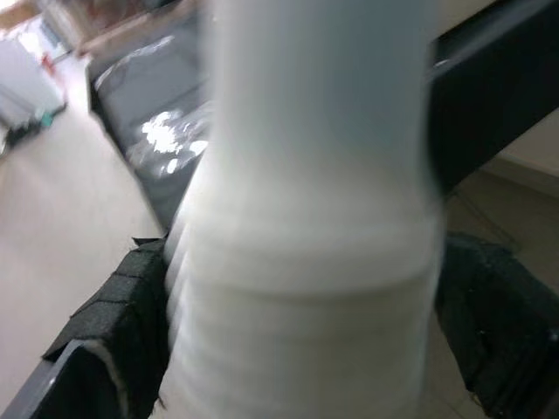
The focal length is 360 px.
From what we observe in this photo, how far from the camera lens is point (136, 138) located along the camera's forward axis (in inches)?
15.32

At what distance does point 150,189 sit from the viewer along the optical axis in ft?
0.994

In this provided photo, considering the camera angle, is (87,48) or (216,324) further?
(87,48)

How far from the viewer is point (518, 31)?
277mm

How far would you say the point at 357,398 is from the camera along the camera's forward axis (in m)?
0.066

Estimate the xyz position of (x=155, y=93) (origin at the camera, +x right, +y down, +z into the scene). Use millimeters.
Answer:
(-178, -160, 491)

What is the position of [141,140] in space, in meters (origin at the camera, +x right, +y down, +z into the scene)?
(-0.153, -0.074, 0.382)

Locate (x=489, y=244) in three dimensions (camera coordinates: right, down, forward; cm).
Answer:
(4.4, 0.8, 7.6)

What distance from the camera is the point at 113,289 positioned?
2.71 inches

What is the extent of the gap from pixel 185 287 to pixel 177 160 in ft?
0.860

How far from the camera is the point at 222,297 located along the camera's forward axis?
0.217ft

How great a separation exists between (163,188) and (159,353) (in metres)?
0.234

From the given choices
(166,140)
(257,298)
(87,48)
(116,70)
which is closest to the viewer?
(257,298)

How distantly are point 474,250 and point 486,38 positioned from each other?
27.6 cm

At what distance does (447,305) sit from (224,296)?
4.9 cm

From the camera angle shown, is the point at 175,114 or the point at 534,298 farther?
the point at 175,114

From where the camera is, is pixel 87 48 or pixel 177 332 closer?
pixel 177 332

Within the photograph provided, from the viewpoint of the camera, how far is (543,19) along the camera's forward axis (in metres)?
0.281

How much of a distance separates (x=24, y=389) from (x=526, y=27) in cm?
36.5

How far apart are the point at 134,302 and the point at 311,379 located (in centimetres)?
3.5

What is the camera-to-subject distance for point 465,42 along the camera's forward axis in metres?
0.282

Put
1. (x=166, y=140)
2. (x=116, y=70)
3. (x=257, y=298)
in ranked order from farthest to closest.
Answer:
(x=116, y=70)
(x=166, y=140)
(x=257, y=298)

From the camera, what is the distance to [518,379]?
0.204ft
